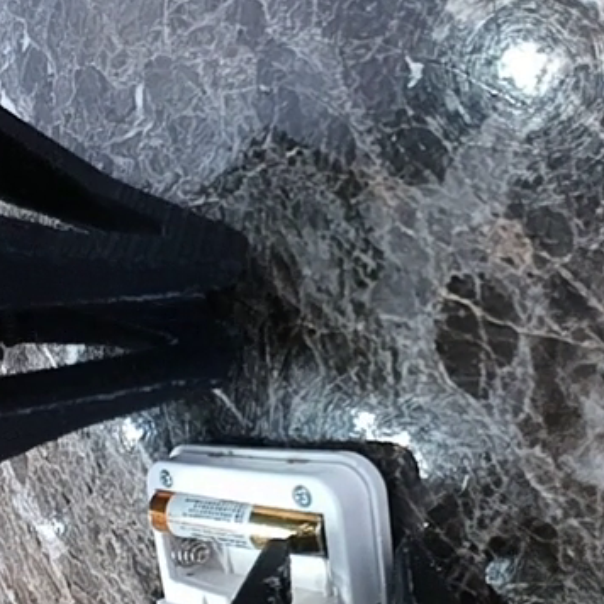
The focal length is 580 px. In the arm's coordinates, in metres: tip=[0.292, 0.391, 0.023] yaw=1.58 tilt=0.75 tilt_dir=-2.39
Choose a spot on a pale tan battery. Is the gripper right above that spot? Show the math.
Pale tan battery: at (226, 523)
Going straight down, the gripper lands at: (342, 561)
Error right in the image ≈ -0.022 m
Error up in the image ≈ 0.004 m
Image right, in the arm's axes = (cos(yaw), sin(yaw)) = (cos(1.58), sin(1.58)) = (-0.009, 1.000)
Image up, in the arm's axes = (-sin(yaw), cos(yaw)) = (-1.000, -0.009)
Move = error right × image right + error up × image up = -0.022 × (-0.009, 1.000) + 0.004 × (-1.000, -0.009) = (-0.004, -0.022) m
Target = tip + move = (0.292, 0.391) + (-0.004, -0.022) = (0.288, 0.369) m
Distance to move = √((-0.004)² + (-0.022)²) = 0.022 m
Lined up (within 0.02 m)? 0.022 ≥ 0.02, so no
